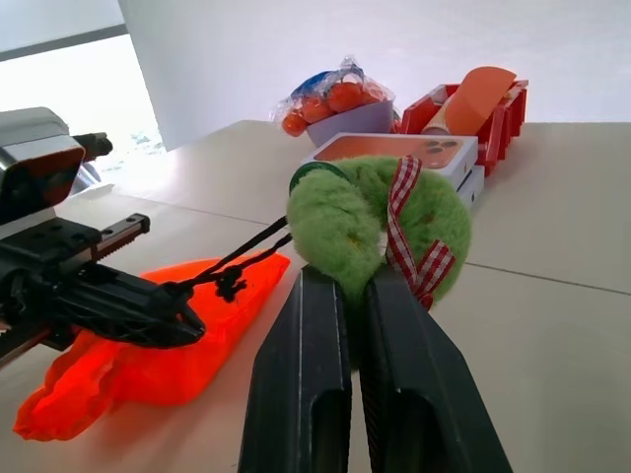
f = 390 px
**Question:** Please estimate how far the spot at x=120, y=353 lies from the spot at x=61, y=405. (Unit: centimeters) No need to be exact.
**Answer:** 4

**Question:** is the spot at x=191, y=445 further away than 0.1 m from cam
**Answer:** yep

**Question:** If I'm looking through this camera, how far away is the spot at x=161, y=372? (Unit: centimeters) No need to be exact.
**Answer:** 23

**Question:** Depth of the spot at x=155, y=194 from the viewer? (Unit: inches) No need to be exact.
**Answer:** 25

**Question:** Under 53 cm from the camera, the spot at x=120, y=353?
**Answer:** yep

